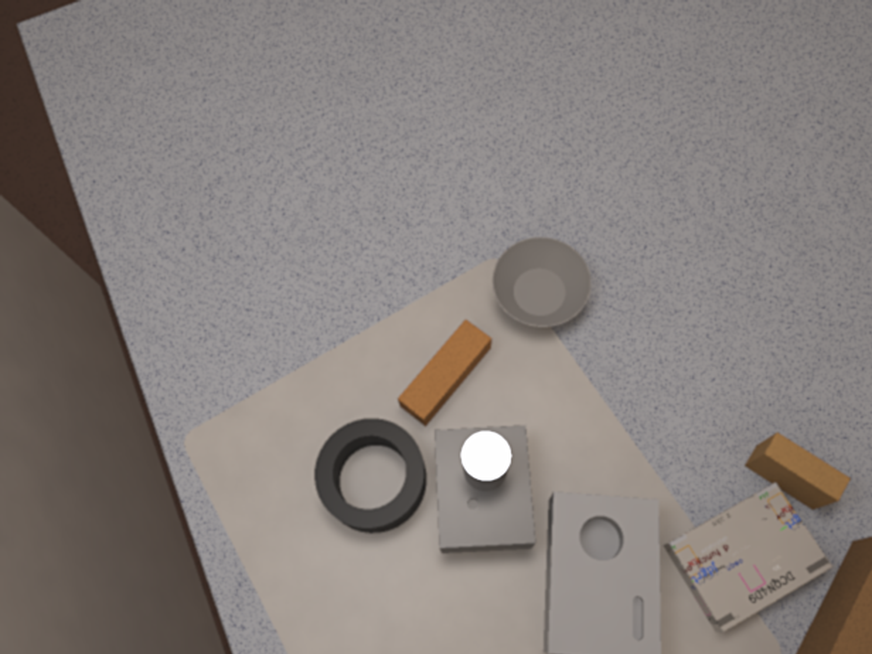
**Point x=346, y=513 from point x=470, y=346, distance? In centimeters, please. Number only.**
22.4

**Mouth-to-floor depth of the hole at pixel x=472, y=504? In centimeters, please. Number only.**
0.4

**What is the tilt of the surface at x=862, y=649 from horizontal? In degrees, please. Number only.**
0

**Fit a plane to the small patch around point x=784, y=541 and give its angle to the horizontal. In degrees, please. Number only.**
0

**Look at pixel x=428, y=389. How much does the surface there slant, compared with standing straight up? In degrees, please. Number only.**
90

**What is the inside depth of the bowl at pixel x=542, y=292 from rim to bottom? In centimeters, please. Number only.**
3.0

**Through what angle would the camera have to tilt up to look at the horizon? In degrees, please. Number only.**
68

